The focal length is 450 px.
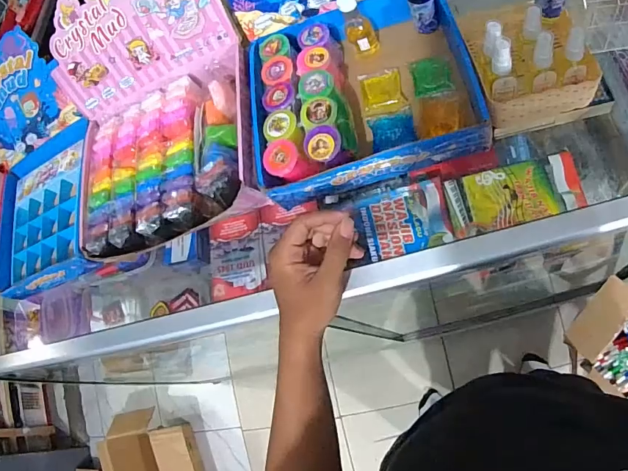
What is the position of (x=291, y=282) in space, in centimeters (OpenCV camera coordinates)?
(-2.1, 4.3, 42.2)

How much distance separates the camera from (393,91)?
1.672ft

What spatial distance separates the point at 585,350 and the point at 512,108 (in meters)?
0.575

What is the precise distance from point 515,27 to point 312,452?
50.5 cm

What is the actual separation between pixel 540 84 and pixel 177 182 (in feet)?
1.388

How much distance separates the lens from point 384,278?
0.472 m

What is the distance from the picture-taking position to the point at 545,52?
14.81 inches

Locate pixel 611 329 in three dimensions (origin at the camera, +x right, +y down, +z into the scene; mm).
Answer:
(576, 189, 737)

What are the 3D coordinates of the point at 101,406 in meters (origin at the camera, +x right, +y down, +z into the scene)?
(-1.051, 0.780, 1.881)

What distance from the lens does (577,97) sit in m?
0.406

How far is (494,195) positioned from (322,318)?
1.138 ft

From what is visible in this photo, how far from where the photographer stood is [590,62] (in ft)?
1.280

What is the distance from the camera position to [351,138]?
0.474 meters

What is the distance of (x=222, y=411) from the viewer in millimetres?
1630

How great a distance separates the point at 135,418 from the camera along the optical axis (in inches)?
60.85

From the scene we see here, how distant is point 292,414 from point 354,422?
113.2 cm

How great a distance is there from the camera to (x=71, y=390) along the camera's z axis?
1889mm
